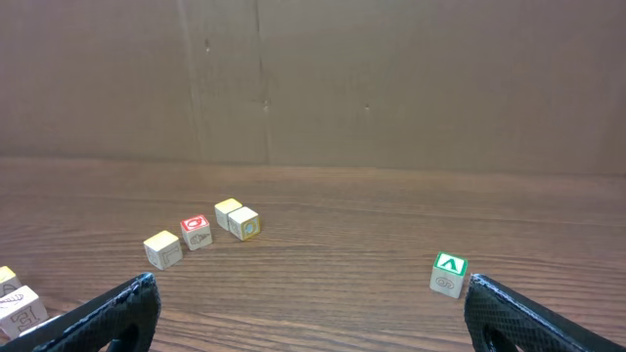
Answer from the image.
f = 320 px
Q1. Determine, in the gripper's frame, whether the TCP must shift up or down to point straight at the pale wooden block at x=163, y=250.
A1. down

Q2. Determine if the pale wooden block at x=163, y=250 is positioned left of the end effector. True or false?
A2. true

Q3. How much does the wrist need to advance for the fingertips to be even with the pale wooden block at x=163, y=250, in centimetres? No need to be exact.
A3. 22

